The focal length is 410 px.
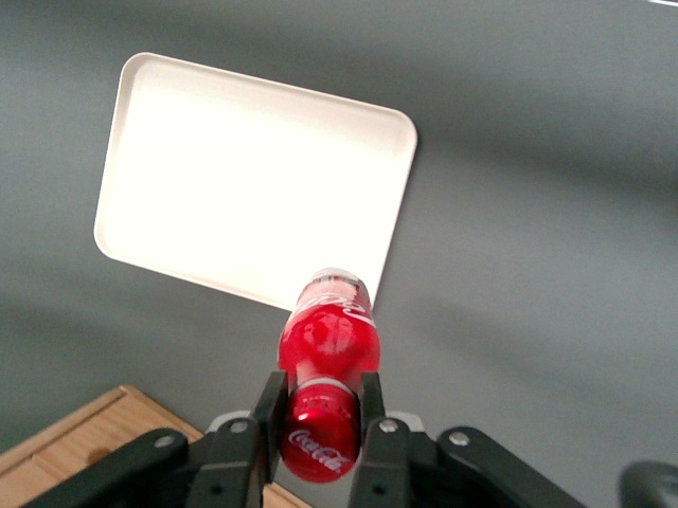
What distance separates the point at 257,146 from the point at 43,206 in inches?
12.16

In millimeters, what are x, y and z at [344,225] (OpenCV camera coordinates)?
(1, -35, 500)

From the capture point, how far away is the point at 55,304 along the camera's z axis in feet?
1.832

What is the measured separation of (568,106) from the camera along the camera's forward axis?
0.458 metres

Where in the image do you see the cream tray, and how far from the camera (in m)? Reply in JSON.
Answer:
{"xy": [234, 170], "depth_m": 0.509}

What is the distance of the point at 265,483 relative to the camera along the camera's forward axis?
0.404ft

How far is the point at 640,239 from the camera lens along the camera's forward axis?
0.465 m

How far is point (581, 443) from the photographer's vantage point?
19.62 inches

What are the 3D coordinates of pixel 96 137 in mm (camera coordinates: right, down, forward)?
(-321, -153, 525)

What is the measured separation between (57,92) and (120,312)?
0.980ft

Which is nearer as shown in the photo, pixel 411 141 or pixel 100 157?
pixel 411 141

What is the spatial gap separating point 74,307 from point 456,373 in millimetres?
517

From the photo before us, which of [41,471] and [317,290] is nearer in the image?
[317,290]

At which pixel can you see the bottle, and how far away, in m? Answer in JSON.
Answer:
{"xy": [327, 337], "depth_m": 0.171}

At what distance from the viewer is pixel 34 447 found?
412 mm

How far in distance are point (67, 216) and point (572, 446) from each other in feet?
2.348

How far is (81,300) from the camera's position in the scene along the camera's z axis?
55.3cm

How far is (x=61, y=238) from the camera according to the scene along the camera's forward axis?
547mm
